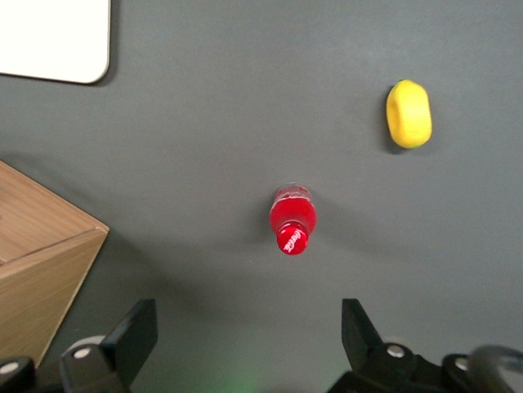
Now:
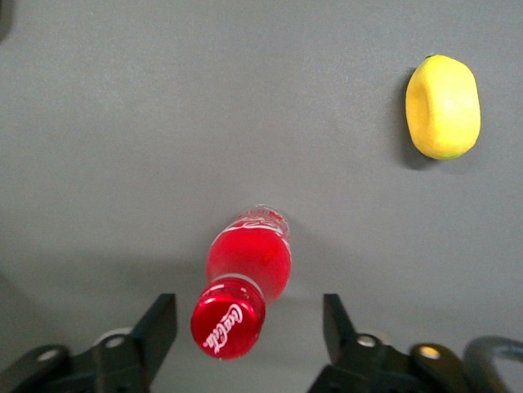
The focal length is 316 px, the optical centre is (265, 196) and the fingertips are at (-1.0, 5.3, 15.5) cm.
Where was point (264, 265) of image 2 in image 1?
[305, 215]
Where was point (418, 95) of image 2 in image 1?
[393, 106]
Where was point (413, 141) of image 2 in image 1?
[392, 136]
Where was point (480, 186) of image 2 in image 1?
[438, 163]
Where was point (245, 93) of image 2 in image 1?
[277, 108]
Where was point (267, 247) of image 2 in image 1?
[304, 207]
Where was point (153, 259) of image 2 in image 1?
[221, 226]
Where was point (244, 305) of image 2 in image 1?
[300, 231]
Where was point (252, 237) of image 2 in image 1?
[295, 202]
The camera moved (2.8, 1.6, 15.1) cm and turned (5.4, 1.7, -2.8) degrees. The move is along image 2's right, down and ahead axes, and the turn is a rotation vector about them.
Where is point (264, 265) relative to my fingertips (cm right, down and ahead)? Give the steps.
Same point in image 1: (305, 215)
Lens distortion: small
With the camera's turn undone = (305, 215) rotated by (-5.4, -1.7, 2.8) degrees = (294, 247)
Shift in x = 294 - 264 = 30 px
Pixels from centre = 294 - 265 = 29 px
Depth = (focal length * move right - pixels from centre * move ahead) / shift = (316 * 2.8 - 29 * 15.1) / 30 = (884.8 - 437.9) / 30 = 446.9 / 30 = 14.9 cm
Right of the camera = (x - centre x) * depth / focal length = (264 - 265) * 14.9 / 316 = 0.0 cm
Down from the camera = (y - centre y) * depth / focal length = (265 - 196) * 14.9 / 316 = 3.3 cm
From the fingertips = (right, down, depth) - fingertips = (0.0, 3.3, 14.9) - (-1.0, 5.3, 15.5) = (1.0, -2.0, -0.6) cm
Between the fingers? no
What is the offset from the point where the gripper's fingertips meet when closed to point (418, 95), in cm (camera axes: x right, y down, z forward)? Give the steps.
Same point in image 1: (393, 106)
Lens distortion: small
With the camera's turn undone = (393, 106) rotated by (-5.4, -1.7, 2.8) degrees = (383, 144)
Shift in y = 144 - 95 = 49 px
Pixels from centre = 144 - 196 = -52 px
Depth = (focal length * move down - pixels from centre * move ahead) / shift = (316 * 1.6 - (-52) * 15.1) / 49 = (505.6 - (-785.2)) / 49 = 1290.8 / 49 = 26.3 cm
Right of the camera ≈ 12.9 cm
Down from the camera ≈ -8.5 cm
From the fingertips = (right, down, depth) - fingertips = (12.9, -8.5, 26.3) - (-1.0, 5.3, 15.5) = (13.9, -13.8, 10.8) cm
Between the fingers? no
